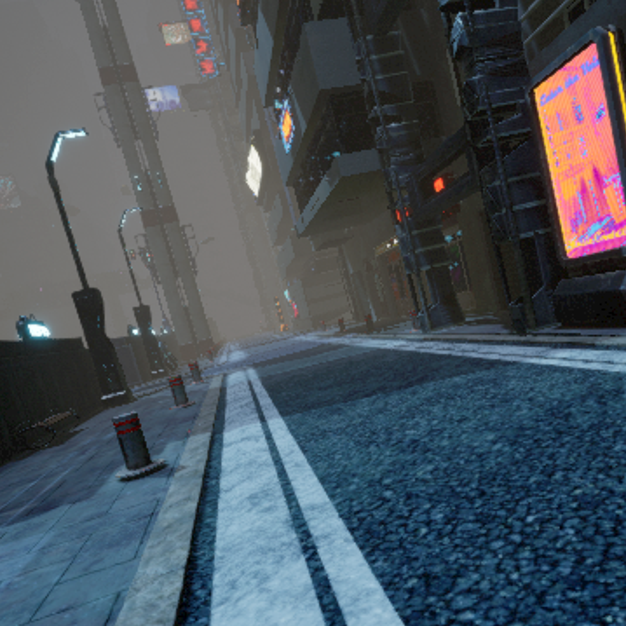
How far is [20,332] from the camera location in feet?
41.2

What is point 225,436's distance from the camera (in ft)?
21.7

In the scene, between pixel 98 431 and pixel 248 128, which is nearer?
pixel 98 431

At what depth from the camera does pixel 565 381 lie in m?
4.72

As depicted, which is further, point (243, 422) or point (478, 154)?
point (478, 154)

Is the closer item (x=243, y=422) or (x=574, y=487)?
(x=574, y=487)

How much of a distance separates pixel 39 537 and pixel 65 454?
14.7 ft

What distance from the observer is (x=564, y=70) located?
23.8 feet

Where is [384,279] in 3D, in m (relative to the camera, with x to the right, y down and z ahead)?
(3.02, -1.28, 22.79)

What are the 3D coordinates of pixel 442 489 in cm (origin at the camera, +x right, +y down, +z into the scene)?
(73, 100, 299)

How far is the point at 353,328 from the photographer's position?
78.7ft

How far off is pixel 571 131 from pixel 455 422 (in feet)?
24.0

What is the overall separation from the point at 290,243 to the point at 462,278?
24.4 m

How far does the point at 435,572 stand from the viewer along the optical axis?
2.12 m

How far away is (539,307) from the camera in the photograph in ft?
26.6

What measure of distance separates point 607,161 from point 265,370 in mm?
9005

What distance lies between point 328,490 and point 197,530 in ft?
2.79

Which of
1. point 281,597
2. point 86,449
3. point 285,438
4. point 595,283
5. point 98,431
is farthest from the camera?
point 98,431

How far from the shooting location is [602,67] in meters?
6.17

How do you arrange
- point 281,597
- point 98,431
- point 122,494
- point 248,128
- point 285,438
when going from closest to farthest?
point 281,597
point 122,494
point 285,438
point 98,431
point 248,128

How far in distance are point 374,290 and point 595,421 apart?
73.0ft

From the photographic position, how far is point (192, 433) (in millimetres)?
7207

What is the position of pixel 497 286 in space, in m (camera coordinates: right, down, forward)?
(4.64, -0.62, 13.52)
